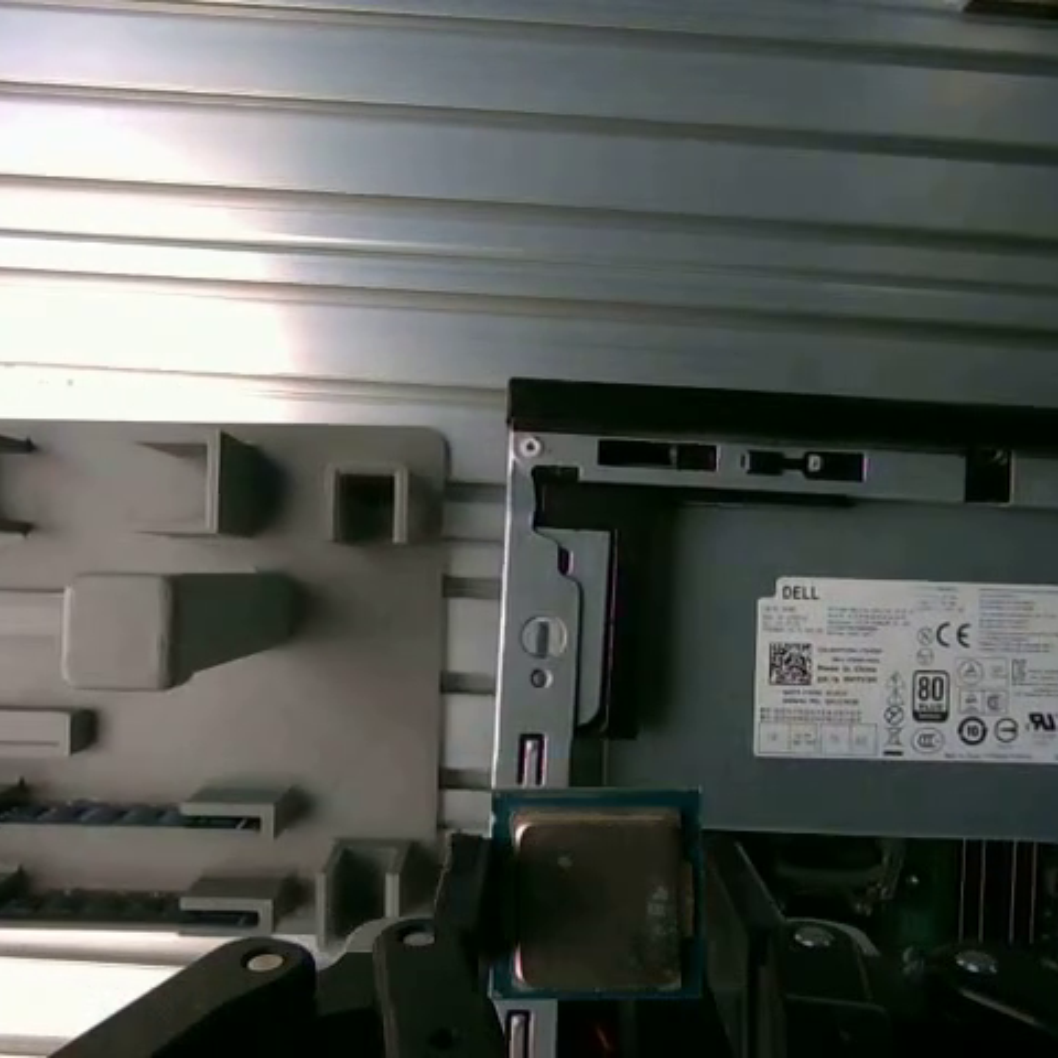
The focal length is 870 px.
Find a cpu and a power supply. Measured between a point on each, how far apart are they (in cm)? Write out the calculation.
Cpu: at (596, 893), depth ~ 15.3 cm
Power supply: at (893, 664), depth ~ 20.6 cm
Gap in the image plane ~ 8.1 cm
Depth gap = 20.6 - 15.3 = 5.3 cm
Straight-line distance = sqrt(gap in the image plane**2 + depth gap**2) = sqrt(8.1**2 + 5.3**2) = 9.7 cm
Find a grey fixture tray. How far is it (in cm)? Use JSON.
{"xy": [168, 664], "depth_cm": 21.8}
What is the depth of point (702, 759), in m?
0.205
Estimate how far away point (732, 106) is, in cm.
37.0
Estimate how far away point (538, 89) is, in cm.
36.9
